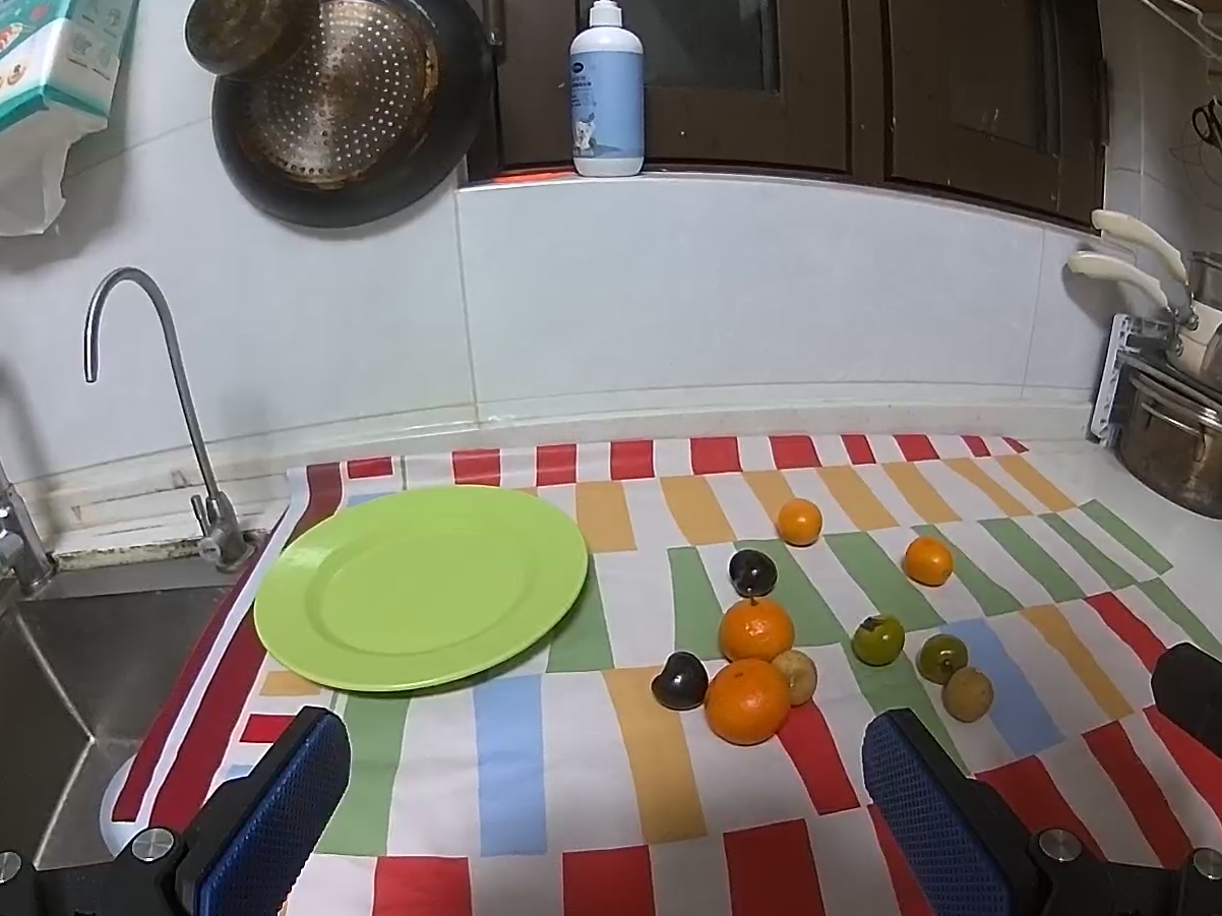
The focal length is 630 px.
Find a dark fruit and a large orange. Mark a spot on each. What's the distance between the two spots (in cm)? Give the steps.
Dark fruit: pixel (683, 681), depth ≈ 29.5 cm
Large orange: pixel (745, 705), depth ≈ 27.0 cm
Gap across the image ≈ 2.6 cm
Depth gap = 29.5 - 27.0 = 2.5 cm
Total distance = √(gap across the image² + depth gap²) = √(2.6² + 2.5²) = 3.6 cm
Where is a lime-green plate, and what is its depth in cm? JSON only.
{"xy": [412, 590], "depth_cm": 38.8}
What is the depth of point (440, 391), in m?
0.51
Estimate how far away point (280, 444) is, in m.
0.51
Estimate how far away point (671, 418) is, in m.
0.54
